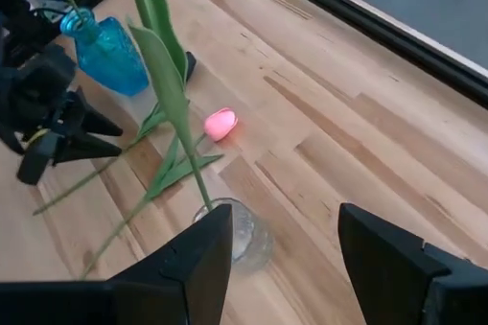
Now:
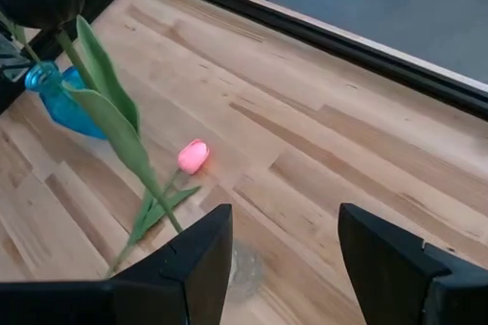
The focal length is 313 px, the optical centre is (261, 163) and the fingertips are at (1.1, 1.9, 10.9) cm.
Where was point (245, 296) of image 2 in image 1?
[254, 269]
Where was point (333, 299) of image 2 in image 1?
[337, 285]
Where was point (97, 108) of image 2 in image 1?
[150, 47]
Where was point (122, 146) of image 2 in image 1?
[165, 90]
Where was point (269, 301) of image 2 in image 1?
[276, 278]
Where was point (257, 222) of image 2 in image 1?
[274, 200]
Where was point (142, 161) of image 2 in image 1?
[181, 111]
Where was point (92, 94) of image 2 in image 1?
[149, 33]
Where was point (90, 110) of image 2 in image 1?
[143, 48]
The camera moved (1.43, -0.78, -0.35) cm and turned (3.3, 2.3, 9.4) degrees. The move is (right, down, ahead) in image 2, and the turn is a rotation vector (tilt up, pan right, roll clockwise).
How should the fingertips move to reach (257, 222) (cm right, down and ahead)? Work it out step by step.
In image 1: (274, 200)
Lens distortion: small
Without the rotation = (274, 200) rotated by (-3.3, -2.3, -9.4) degrees = (269, 217)
Parallax in x = 269 - 257 = 12 px
Pixels from centre = 269 - 261 = 8 px
Depth = (focal length · move right - pixels from centre · move ahead) / parallax = (313 · 1.43 - 8 · (-0.35)) / 12 = (447.59 - (-2.8)) / 12 = 450.39 / 12 = 37.5 cm
Right of the camera = (x - centre x) · depth / focal length = (257 - 261) · 37.5 / 313 = -0.5 cm
Down from the camera = (y - centre y) · depth / focal length = (222 - 163) · 37.5 / 313 = 7.1 cm
From the fingertips = (right, down, depth) - fingertips = (-0.5, 7.1, 37.5) - (1.1, 1.9, 10.9) = (-1.6, 5.2, 26.6) cm
Between the fingers? no
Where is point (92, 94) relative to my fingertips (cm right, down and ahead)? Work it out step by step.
In image 1: (149, 33)
Lens distortion: small
Without the rotation = (149, 33) rotated by (-3.3, -2.3, -9.4) degrees = (119, 72)
Parallax in x = 119 - 92 = 27 px
Pixels from centre = 119 - 261 = -142 px
Depth = (focal length · move right - pixels from centre · move ahead) / parallax = (313 · 1.43 - (-142) · (-0.35)) / 27 = (447.59 - 49.7) / 27 = 397.89 / 27 = 14.7 cm
Right of the camera = (x - centre x) · depth / focal length = (92 - 261) · 14.7 / 313 = -7.9 cm
Down from the camera = (y - centre y) · depth / focal length = (94 - 163) · 14.7 / 313 = -3.2 cm
From the fingertips = (right, down, depth) - fingertips = (-7.9, -3.2, 14.7) - (1.1, 1.9, 10.9) = (-9.0, -5.1, 3.8) cm
Between the fingers? no
